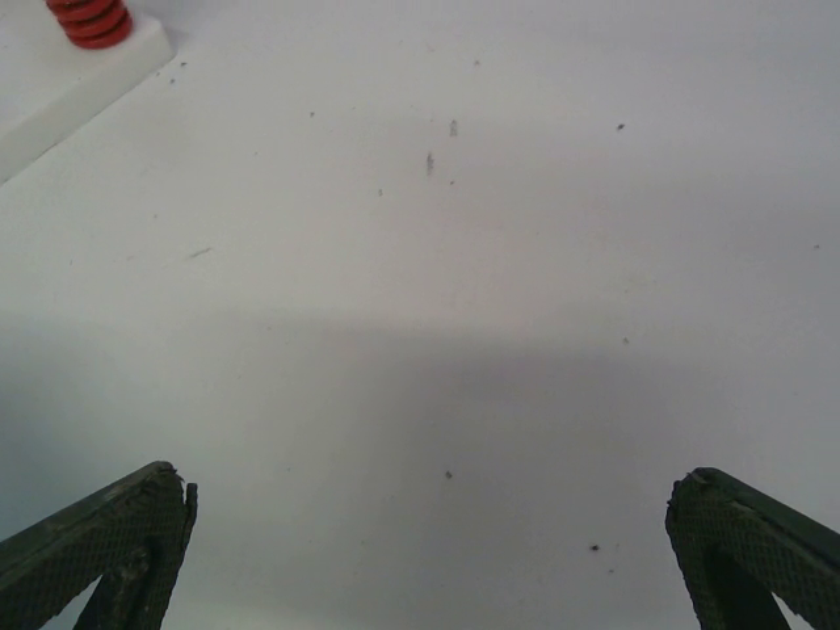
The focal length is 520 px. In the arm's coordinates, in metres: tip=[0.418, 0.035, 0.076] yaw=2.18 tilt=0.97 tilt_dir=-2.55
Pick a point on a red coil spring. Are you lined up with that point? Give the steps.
Red coil spring: at (92, 22)
Where the gripper would land, going straight down: (422, 533)
Offset right in the image ≈ -0.137 m
Offset up in the image ≈ 0.195 m
Image right, in the arm's axes = (cos(yaw), sin(yaw)) = (cos(2.18), sin(2.18)) = (-0.572, 0.820)
Image up, in the arm's axes = (-sin(yaw), cos(yaw)) = (-0.820, -0.572)
Move = offset right × image right + offset up × image up = -0.137 × (-0.572, 0.820) + 0.195 × (-0.820, -0.572) = (-0.082, -0.224) m
New position = tip + move = (0.418, 0.035) + (-0.082, -0.224) = (0.336, -0.189) m
Distance to move = √((-0.082)² + (-0.224)²) = 0.239 m
Lined up (within 0.02 m)? 0.239 ≥ 0.02, so no
